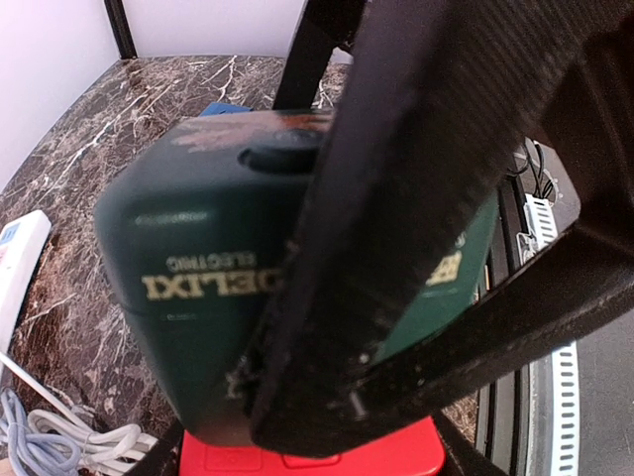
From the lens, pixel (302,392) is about 3.7 cm away.
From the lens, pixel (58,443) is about 18.5 cm away.
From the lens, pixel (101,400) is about 25.3 cm away.
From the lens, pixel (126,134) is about 45.8 cm away.
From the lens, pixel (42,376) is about 25.7 cm away.
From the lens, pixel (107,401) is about 25.3 cm away.
